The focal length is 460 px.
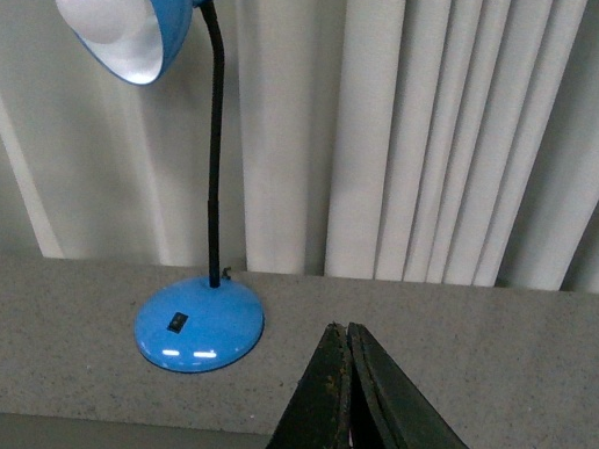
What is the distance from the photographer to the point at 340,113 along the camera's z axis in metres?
0.488

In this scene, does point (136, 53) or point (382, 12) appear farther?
point (382, 12)

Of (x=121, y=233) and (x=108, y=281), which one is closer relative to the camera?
(x=108, y=281)

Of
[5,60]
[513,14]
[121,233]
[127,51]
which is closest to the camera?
[127,51]

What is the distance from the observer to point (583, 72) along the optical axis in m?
0.461

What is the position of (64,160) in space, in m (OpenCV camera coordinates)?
(-0.279, -0.076, 0.545)

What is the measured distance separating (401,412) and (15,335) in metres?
0.539

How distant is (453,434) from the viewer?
68 millimetres

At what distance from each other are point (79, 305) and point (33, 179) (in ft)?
0.514

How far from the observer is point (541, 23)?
40.1 cm

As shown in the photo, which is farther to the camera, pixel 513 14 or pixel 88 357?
pixel 88 357

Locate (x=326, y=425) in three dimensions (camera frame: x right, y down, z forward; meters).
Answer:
(0.004, 0.030, 0.067)

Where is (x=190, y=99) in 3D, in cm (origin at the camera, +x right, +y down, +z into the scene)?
(-11.6, -13.4, 49.6)

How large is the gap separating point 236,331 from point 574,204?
1.303 ft

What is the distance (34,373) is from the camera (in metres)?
0.450

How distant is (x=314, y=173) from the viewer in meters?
0.547

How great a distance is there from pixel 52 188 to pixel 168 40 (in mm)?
332

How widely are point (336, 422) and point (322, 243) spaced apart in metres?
0.541

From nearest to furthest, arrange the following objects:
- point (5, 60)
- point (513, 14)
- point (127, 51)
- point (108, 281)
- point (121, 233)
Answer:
point (127, 51), point (513, 14), point (5, 60), point (108, 281), point (121, 233)

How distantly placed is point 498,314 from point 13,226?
2.115ft

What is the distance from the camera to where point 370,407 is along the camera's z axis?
0.076 m

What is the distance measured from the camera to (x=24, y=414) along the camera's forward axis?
15.75 inches

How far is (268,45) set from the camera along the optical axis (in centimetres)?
43.9
